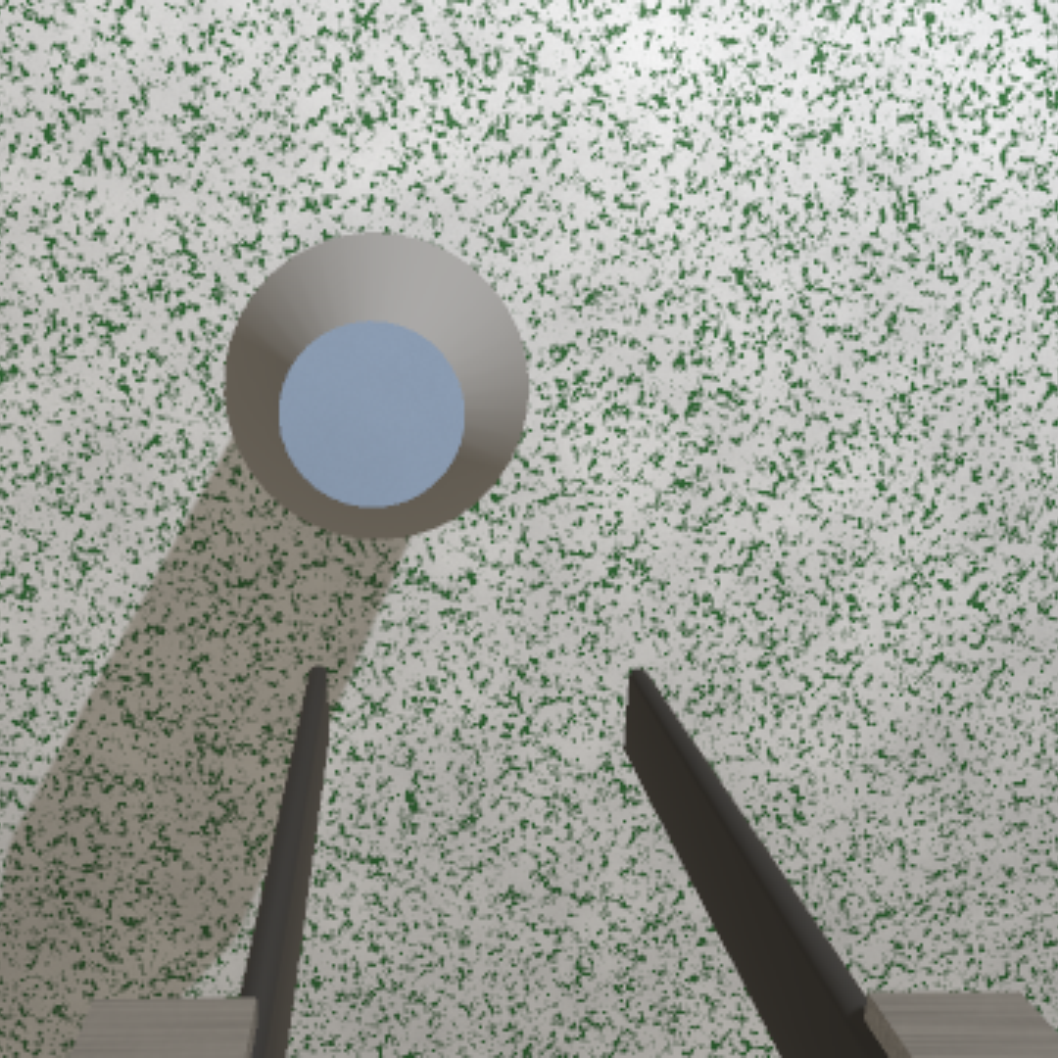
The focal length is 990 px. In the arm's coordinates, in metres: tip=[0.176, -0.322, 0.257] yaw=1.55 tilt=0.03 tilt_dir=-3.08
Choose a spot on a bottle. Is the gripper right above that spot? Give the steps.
Bottle: at (377, 386)
Where the gripper would land: (431, 499)
Offset right in the image ≈ -0.017 m
Offset up in the image ≈ 0.053 m
Image right, in the arm's axes = (cos(yaw), sin(yaw)) = (cos(1.55), sin(1.55)) = (0.021, 1.000)
Image up, in the arm's axes = (-sin(yaw), cos(yaw)) = (-1.000, 0.021)
Move = offset right × image right + offset up × image up = -0.017 × (0.021, 1.000) + 0.053 × (-1.000, 0.021) = (-0.053, -0.016) m
Target = tip + move = (0.176, -0.322) + (-0.053, -0.016) = (0.123, -0.338) m
Length of the move = √((-0.053)² + (-0.016)²) = 0.055 m
Lined up (within 0.02 m)? 0.055 ≥ 0.02, so no
